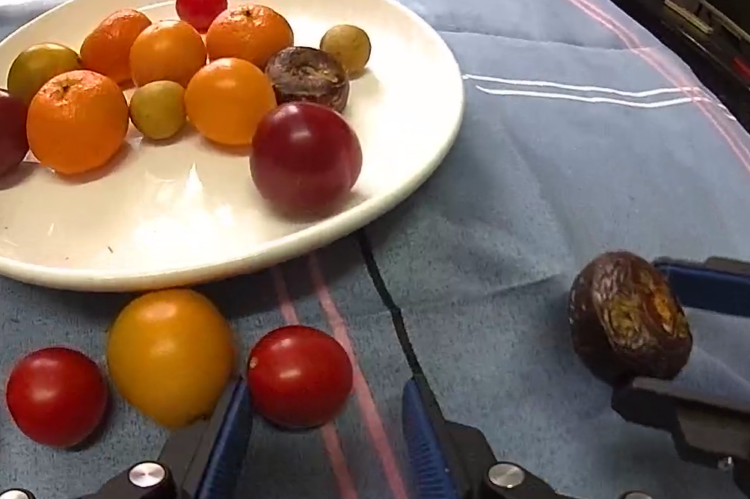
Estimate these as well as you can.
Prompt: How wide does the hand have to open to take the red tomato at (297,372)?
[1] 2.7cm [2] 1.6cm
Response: 1

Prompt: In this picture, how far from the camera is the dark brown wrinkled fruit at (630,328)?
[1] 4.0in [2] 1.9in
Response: 1

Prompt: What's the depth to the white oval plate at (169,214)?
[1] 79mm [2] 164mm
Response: 2

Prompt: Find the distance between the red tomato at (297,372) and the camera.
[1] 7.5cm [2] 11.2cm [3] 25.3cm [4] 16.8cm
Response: 2

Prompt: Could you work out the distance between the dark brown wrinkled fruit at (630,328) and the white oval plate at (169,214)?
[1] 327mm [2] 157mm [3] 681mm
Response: 2

